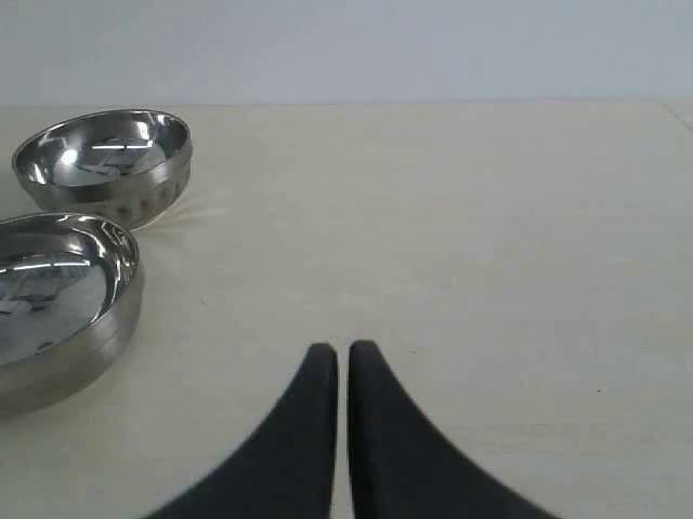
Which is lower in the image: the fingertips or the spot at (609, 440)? the spot at (609, 440)
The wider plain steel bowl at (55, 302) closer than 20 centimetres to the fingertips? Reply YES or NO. NO
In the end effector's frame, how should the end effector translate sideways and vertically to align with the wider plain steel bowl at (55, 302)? 18.2 centimetres to the left and 8.6 centimetres down
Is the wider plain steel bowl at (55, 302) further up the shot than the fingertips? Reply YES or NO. YES
